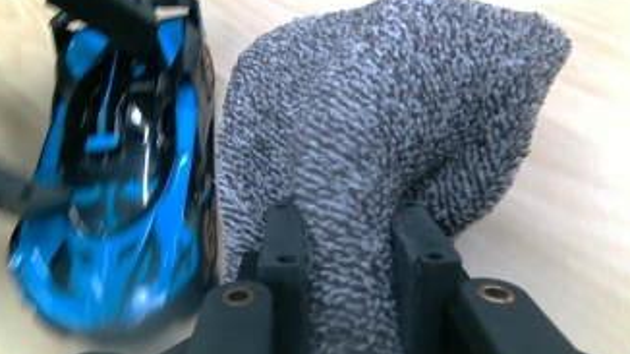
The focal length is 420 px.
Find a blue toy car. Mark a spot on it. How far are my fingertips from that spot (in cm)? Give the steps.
Where the fingertips would meet: pixel (339, 229), depth ≈ 11.2 cm
Blue toy car: pixel (114, 244), depth ≈ 14.6 cm
Forward = object depth − fingertip depth = 14.6 − 11.2 = 3.4 cm
Right of the fingertips ≈ -7.5 cm
Down from the fingertips ≈ 0.7 cm
Total distance = √(forward² + right² + down²) = √(3.4² + (-7.5)² + 0.7²) = 8.3 cm
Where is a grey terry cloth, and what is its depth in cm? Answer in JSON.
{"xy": [387, 93], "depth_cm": 8.0}
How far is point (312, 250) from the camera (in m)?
0.075
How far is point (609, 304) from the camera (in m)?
0.143
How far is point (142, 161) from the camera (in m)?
0.156
